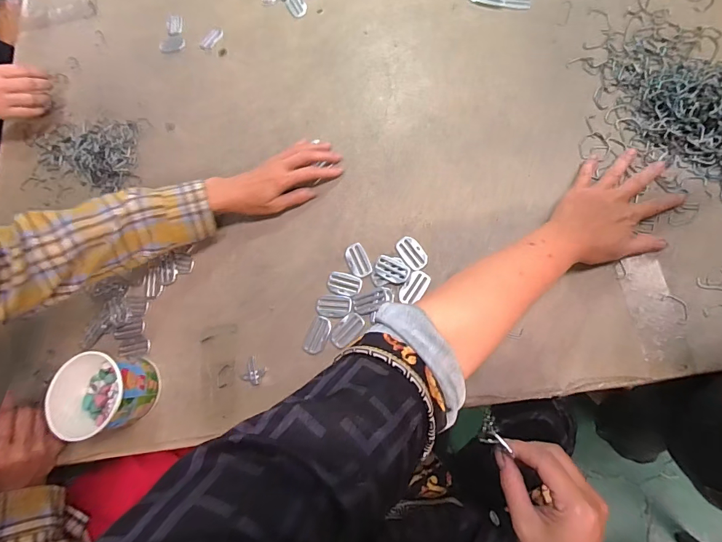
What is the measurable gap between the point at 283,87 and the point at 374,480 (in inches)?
22.37

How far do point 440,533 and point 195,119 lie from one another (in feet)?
2.057

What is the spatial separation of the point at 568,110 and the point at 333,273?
0.373 metres

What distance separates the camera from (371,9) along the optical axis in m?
0.595

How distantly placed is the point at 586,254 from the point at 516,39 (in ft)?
1.099

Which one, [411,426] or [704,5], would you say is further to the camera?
[704,5]

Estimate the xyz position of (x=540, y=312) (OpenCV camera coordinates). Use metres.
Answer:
(0.207, 0.047, 0.442)

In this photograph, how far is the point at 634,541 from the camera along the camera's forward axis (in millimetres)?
1046

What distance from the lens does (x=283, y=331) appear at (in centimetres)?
51.6

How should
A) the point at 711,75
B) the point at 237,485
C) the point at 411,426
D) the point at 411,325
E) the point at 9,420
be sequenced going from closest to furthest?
the point at 237,485, the point at 411,426, the point at 411,325, the point at 711,75, the point at 9,420

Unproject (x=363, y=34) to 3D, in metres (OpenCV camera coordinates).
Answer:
(0.005, -0.368, 0.587)

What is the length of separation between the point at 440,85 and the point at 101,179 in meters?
0.538

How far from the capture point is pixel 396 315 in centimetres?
30.8

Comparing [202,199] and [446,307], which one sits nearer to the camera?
[446,307]

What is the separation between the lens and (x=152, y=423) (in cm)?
54.5

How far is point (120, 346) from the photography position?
0.565 metres

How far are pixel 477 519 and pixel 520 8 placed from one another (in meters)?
0.647

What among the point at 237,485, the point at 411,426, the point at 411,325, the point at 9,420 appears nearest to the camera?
the point at 237,485

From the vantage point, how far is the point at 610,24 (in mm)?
492

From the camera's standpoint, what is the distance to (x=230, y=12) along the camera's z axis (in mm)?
665

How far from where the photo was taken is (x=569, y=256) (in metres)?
0.384

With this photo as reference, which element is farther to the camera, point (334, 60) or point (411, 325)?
point (334, 60)

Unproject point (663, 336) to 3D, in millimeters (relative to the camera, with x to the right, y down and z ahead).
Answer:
(330, 71, 410)
